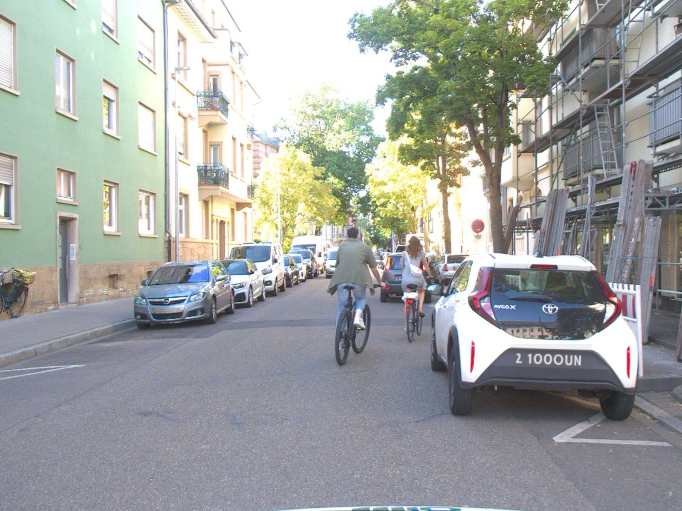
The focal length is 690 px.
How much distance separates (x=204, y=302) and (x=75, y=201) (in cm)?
655

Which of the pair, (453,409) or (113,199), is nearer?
(453,409)

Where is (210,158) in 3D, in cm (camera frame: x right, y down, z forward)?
(-654, -464, 3474)

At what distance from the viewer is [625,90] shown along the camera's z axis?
639 inches

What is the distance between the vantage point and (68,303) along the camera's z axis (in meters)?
19.5

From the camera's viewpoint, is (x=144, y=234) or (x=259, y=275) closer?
(x=259, y=275)

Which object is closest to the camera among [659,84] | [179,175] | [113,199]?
[659,84]

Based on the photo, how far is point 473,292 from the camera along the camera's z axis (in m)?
6.64

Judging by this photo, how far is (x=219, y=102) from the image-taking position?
114 feet

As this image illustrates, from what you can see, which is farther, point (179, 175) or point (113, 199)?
point (179, 175)

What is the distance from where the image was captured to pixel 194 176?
105 feet

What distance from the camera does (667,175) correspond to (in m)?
15.4

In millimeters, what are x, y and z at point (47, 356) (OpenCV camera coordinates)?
(-5037, 1651, 12042)

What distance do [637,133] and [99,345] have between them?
13.5 meters

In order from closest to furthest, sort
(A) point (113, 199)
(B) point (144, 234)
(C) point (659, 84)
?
(C) point (659, 84) < (A) point (113, 199) < (B) point (144, 234)

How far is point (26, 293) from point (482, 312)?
42.3ft

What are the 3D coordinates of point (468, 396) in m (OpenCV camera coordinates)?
(1.16, 1.22, 6.22)

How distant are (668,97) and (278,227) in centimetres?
5355

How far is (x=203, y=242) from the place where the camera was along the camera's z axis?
33124mm

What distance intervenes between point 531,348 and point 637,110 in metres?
13.2

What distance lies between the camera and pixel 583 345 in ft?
19.9

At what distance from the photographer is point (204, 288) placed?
15.7 metres

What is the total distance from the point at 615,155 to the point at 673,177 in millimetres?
2825
